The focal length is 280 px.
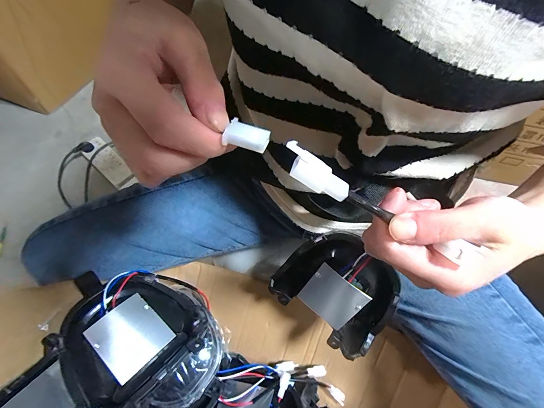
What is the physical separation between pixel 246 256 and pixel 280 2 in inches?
15.28

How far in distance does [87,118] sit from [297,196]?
3.584ft

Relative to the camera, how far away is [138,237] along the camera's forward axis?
352mm

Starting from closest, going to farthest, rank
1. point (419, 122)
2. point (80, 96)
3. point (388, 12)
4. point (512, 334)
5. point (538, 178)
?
point (388, 12), point (419, 122), point (538, 178), point (512, 334), point (80, 96)

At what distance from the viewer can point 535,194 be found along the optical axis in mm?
184

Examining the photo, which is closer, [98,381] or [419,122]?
[419,122]

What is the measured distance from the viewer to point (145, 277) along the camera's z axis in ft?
1.16

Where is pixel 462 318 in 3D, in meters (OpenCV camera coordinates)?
(0.206, 0.124, 0.305)

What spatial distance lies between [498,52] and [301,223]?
9.09 inches

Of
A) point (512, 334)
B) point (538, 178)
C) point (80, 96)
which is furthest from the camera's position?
point (80, 96)

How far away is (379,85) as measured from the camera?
159 mm

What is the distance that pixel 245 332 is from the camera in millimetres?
458

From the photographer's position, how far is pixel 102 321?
0.986 feet

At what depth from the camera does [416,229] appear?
14.5cm

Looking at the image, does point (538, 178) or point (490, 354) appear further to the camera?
point (490, 354)

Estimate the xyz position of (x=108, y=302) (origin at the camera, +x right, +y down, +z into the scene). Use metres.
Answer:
(-0.192, 0.115, 0.331)

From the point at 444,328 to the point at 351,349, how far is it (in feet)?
0.35

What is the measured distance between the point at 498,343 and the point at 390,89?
28.7 cm

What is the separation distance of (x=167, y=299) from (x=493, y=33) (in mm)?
376

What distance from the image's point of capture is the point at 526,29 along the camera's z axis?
0.12m

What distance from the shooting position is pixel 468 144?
9.70 inches

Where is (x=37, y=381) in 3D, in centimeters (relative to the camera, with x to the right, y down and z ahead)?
(-23.3, 17.6, 28.0)

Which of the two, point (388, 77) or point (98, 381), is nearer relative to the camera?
point (388, 77)
